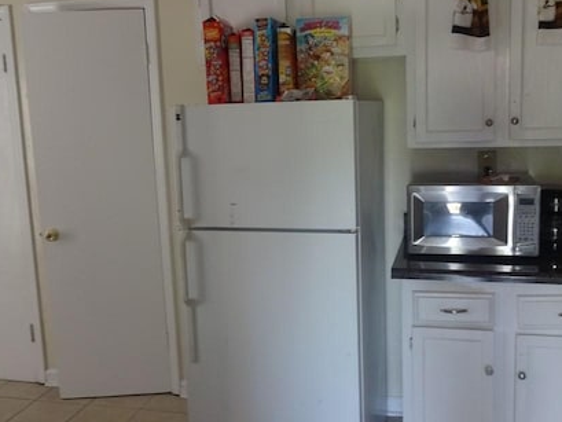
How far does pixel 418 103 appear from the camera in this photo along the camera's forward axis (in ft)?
7.80

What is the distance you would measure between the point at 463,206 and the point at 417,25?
29.5 inches

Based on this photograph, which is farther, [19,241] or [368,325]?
[19,241]

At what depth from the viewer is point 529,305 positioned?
2113 mm

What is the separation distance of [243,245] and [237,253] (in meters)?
0.04

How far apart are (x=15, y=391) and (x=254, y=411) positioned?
1752 millimetres

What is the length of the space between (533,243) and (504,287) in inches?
8.8

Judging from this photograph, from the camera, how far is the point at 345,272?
2.14 meters

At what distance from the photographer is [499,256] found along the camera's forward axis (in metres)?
2.26

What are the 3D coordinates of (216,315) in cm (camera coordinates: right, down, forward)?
(-25, 41, 230)

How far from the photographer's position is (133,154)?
3.03m

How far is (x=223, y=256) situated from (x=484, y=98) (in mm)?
1204

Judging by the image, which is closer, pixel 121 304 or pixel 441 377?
pixel 441 377

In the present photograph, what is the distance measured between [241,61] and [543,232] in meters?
1.42

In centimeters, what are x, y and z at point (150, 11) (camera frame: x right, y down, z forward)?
(-65, -99, 291)

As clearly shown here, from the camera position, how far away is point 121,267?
10.2 feet

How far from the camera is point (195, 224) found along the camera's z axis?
2.26 metres

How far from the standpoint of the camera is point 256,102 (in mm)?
2350

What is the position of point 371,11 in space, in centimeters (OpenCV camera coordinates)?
(38, -83, 242)

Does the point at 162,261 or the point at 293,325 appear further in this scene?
the point at 162,261

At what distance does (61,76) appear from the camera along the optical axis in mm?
2965
